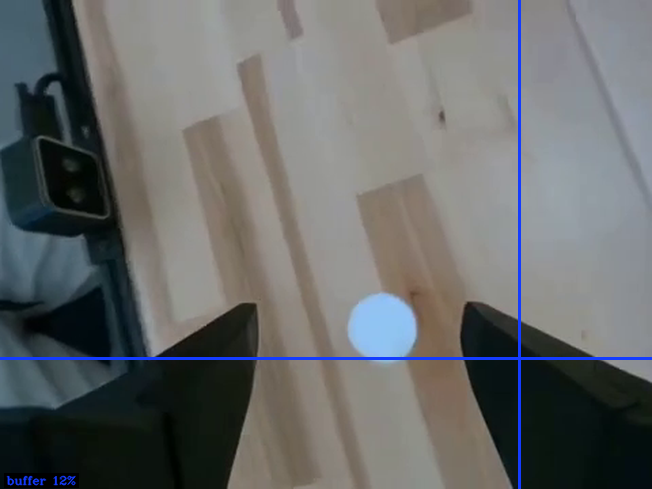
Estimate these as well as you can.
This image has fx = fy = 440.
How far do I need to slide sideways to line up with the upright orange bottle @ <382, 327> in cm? Right 1.3 centimetres.
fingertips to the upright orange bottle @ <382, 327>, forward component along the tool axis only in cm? 5.3 centimetres.
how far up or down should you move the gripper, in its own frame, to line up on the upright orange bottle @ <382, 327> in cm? Down 3.5 centimetres.
